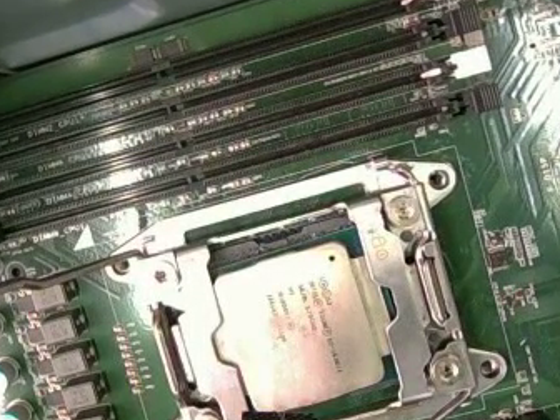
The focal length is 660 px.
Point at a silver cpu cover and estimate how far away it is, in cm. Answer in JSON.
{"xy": [262, 327], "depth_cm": 18.4}
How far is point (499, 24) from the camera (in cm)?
18.0
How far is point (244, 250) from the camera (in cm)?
18.6
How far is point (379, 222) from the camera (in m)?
0.180
